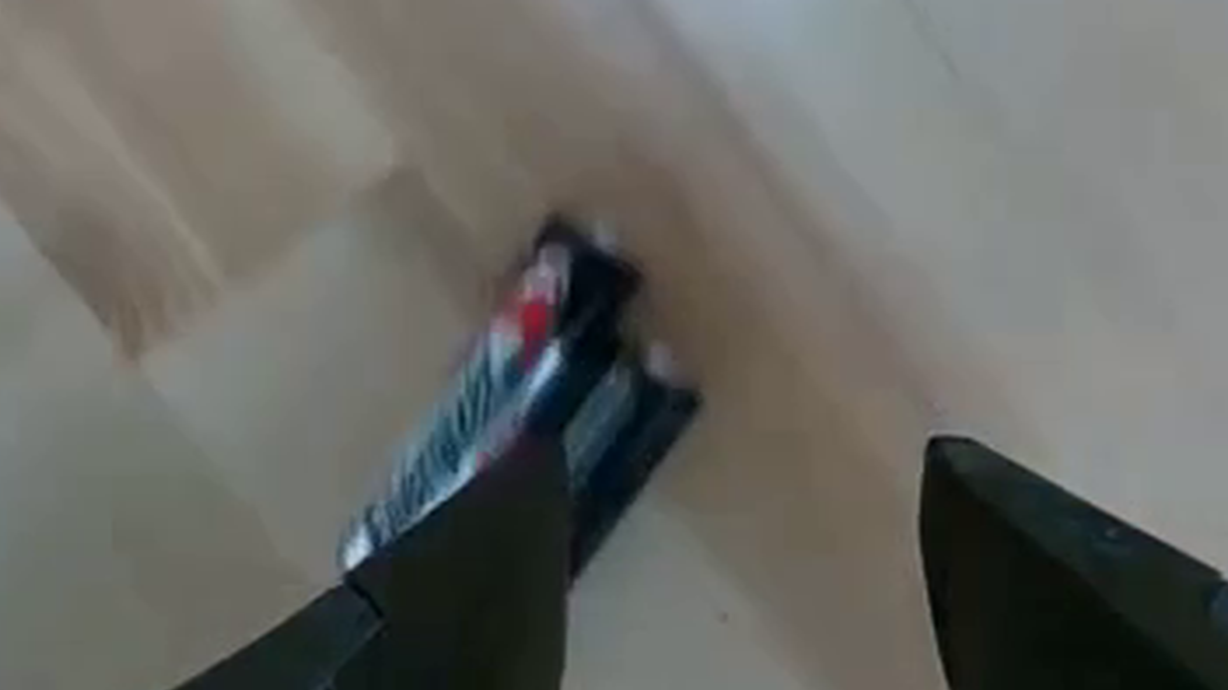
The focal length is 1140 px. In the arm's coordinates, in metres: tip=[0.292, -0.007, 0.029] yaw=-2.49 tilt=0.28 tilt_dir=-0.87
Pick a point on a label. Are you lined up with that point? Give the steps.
Label: at (516, 404)
Going straight down, the gripper lands at: (719, 420)
Gap right in the picture ≈ -0.025 m
Gap up in the picture ≈ 0.004 m
Picture right, in the arm's axes = (cos(yaw), sin(yaw)) = (cos(-2.49), sin(-2.49)) = (-0.795, -0.606)
Picture up, in the arm's axes = (-sin(yaw), cos(yaw)) = (0.606, -0.795)
Move = gap right × picture right + gap up × picture up = -0.025 × (-0.795, -0.606) + 0.004 × (0.606, -0.795) = (0.022, 0.012) m
New position = tip + move = (0.292, -0.007) + (0.022, 0.012) = (0.314, 0.005) m
Distance to move = √(0.022² + 0.012²) = 0.025 m
Lined up (within 0.02 m)? 0.025 ≥ 0.02, so no
